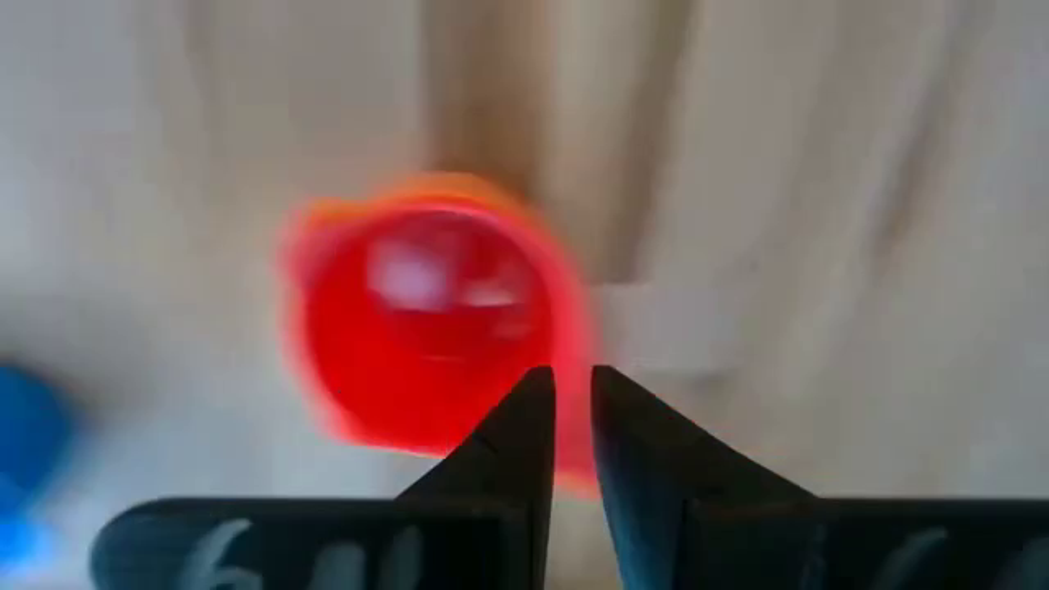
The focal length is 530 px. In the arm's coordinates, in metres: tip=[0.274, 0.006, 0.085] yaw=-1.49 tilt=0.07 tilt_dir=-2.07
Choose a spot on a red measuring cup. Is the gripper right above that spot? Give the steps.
Red measuring cup: pixel (430, 312)
Spot straight below the gripper: (545, 272)
Error right in the picture ~ -0.040 m
Error up in the picture ~ -0.015 m
Picture right, in the arm's axes = (cos(yaw), sin(yaw)) = (cos(-1.49), sin(-1.49)) = (0.081, -0.997)
Picture up, in the arm's axes = (-sin(yaw), cos(yaw)) = (0.997, 0.081)
Move = error right * picture right + error up * picture up = -0.040 * (0.081, -0.997) + (-0.015) * (0.997, 0.081) = (-0.018, 0.039) m
New position = tip + move = (0.274, 0.006) + (-0.018, 0.039) = (0.256, 0.045) m
Distance to move = sqrt((-0.018)**2 + 0.039**2) = 0.043 m
Lined up (within 0.02 m)? 0.043 >= 0.02, so no
